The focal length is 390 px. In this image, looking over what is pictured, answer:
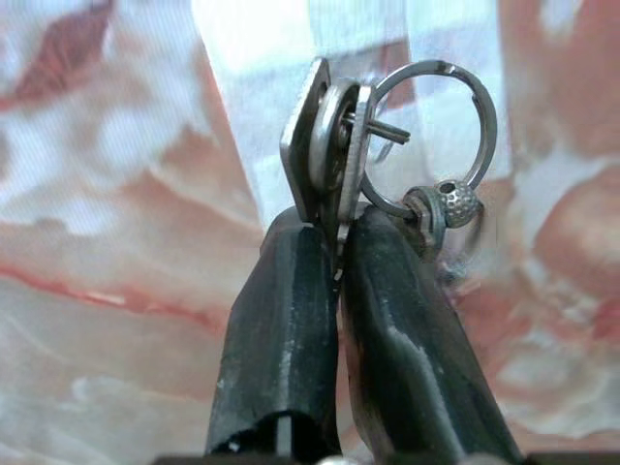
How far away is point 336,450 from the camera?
0.061 metres

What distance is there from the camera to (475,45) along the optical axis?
14.3 cm

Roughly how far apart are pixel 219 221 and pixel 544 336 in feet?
0.560

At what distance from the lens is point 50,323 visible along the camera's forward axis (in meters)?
0.152

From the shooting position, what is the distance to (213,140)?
0.457 feet

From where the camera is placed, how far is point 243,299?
2.64 inches

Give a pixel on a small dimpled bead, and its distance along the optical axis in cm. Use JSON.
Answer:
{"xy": [454, 202], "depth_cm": 10.6}

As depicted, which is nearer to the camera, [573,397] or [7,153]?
[7,153]

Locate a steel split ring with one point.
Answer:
(431, 136)

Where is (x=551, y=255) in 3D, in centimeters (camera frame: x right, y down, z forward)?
(11.3, 1.3, 18.1)

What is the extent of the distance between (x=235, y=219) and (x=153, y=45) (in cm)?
6.5

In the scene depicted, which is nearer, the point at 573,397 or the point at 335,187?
the point at 335,187

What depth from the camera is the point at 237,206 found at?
14.9 cm

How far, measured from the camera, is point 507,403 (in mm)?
207

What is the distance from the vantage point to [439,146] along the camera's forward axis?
15.3 cm

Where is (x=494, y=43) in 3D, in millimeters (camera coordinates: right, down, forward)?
(69, -69, 144)

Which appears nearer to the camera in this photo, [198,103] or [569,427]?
[198,103]

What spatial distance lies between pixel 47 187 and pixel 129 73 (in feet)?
0.161

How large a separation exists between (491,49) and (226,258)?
128mm
